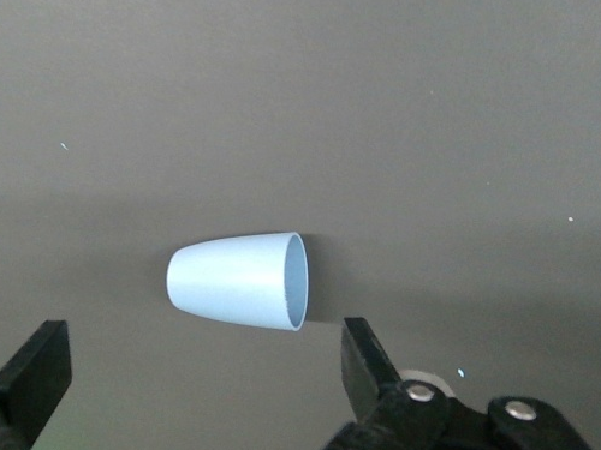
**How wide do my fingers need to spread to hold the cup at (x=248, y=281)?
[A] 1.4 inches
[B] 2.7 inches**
[B]

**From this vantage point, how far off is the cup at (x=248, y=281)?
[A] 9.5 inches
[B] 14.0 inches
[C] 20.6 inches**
[B]

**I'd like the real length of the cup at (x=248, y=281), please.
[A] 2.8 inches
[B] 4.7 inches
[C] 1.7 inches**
[B]

